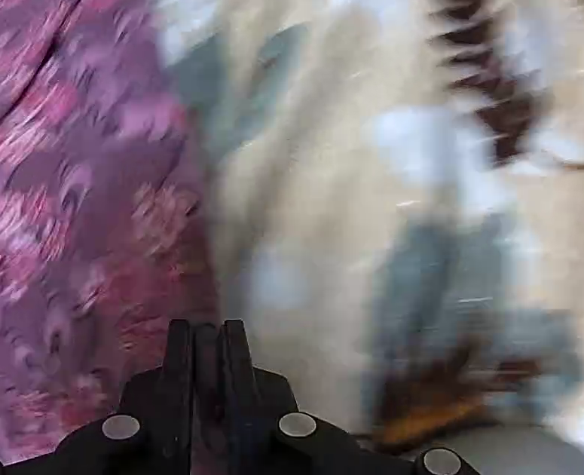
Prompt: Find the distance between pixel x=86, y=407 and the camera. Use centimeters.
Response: roughly 17.9 centimetres

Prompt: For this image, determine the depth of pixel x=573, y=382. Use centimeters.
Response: roughly 16.7 centimetres

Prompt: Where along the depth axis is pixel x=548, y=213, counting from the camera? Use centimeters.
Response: roughly 18.3 centimetres

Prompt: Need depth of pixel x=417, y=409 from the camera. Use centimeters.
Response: roughly 17.6 centimetres

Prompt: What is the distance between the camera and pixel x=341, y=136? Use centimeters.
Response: roughly 19.0 centimetres

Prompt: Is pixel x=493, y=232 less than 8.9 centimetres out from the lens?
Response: no

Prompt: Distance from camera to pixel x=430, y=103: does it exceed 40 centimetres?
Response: no

